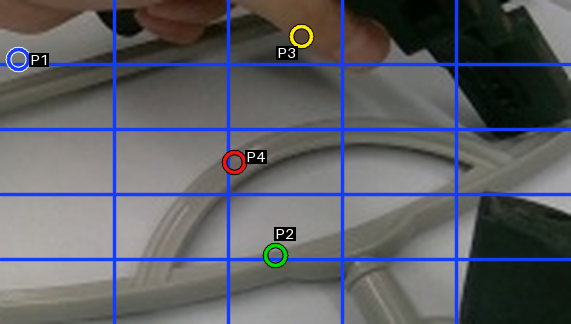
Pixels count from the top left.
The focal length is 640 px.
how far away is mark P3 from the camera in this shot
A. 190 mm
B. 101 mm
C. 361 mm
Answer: A.
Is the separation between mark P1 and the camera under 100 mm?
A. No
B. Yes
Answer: A.
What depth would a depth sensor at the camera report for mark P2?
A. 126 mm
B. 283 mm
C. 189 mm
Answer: C.
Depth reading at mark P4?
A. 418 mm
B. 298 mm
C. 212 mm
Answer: C.
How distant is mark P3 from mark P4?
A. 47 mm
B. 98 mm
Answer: A.
